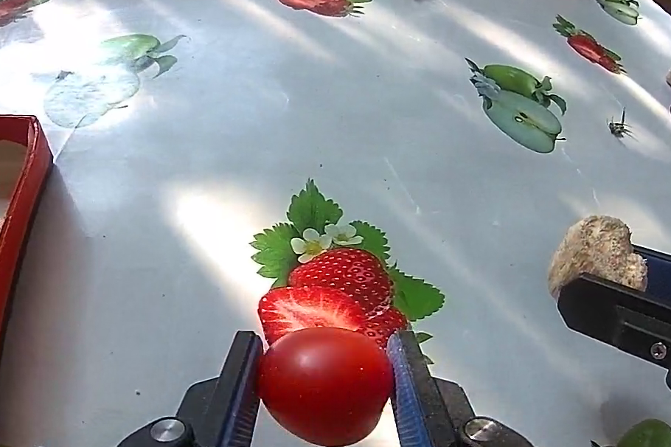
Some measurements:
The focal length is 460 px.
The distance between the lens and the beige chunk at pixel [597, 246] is 13 cm.
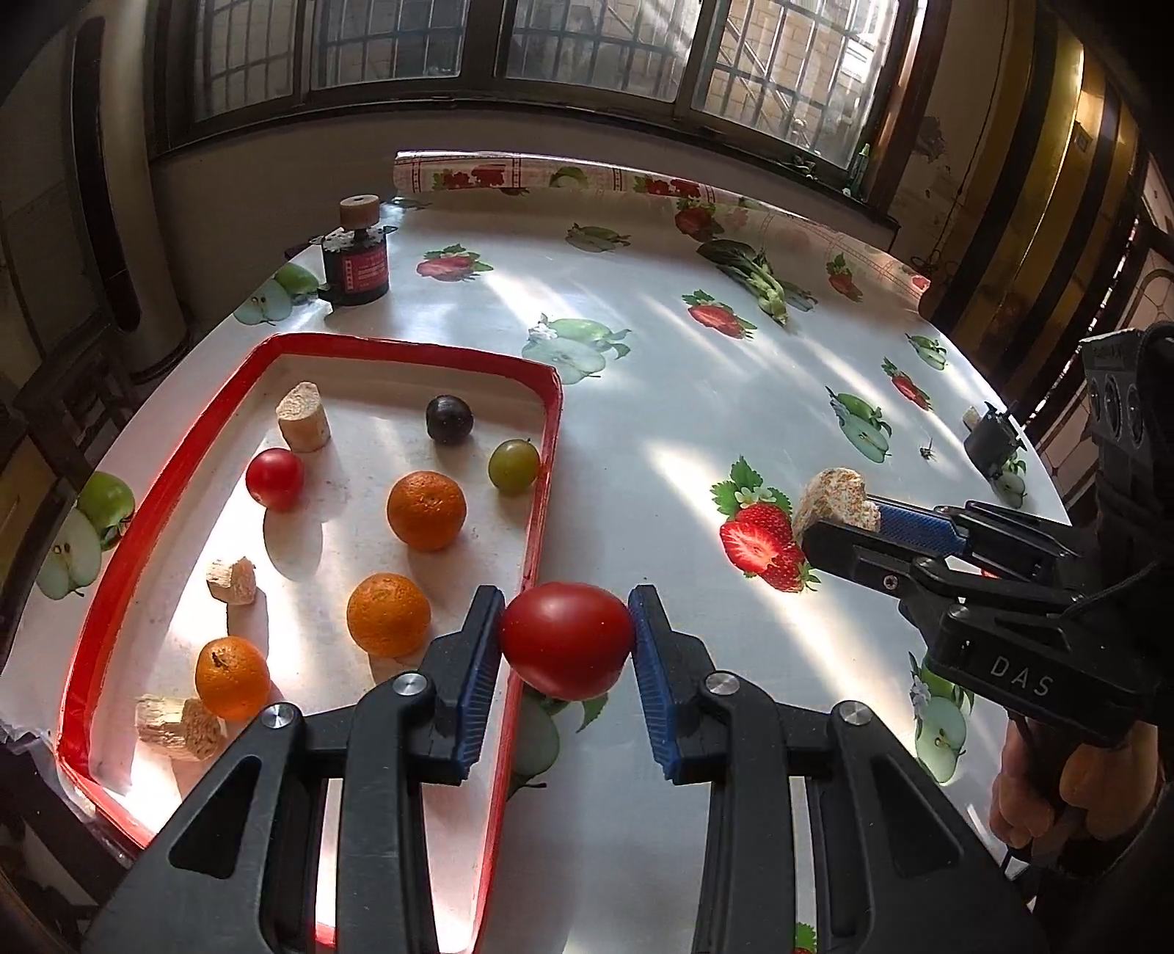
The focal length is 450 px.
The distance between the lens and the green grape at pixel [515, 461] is 23 cm.
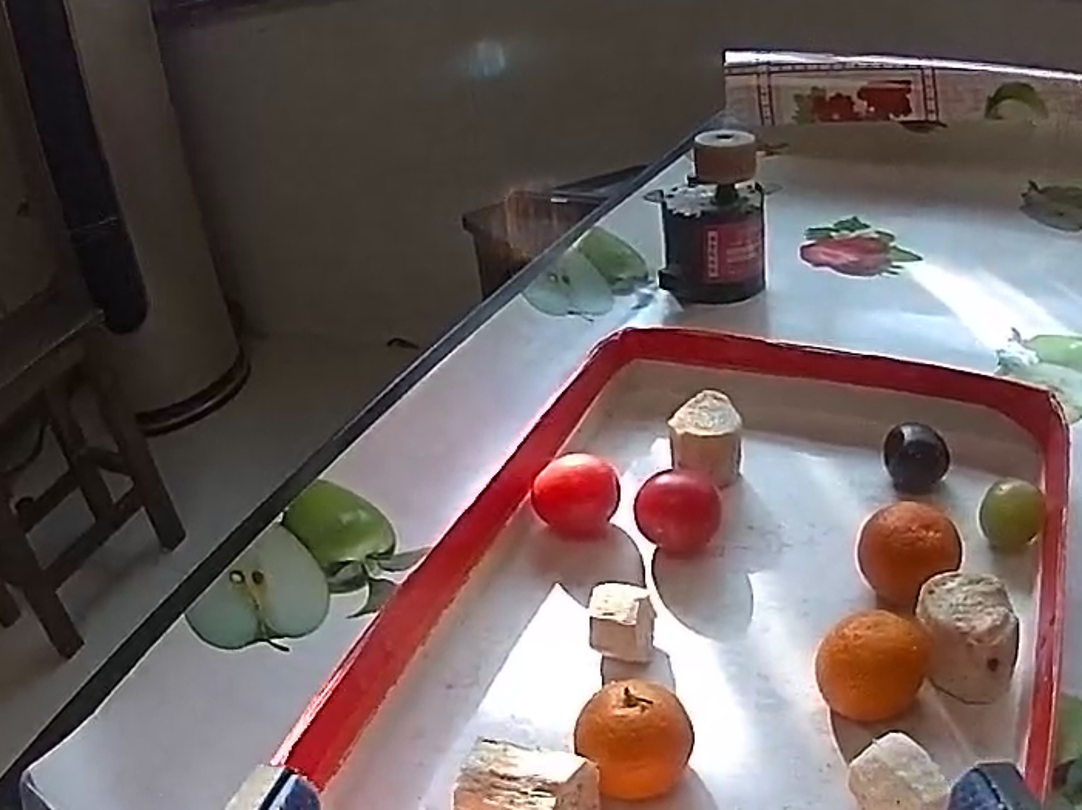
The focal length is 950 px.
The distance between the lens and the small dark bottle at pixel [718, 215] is 50 cm.
